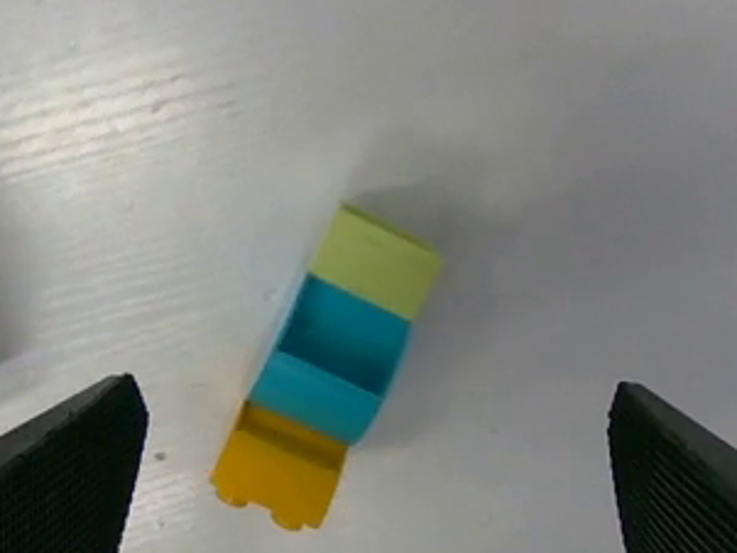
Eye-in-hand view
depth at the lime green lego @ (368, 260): 26 centimetres
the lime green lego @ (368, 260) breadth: 2 centimetres
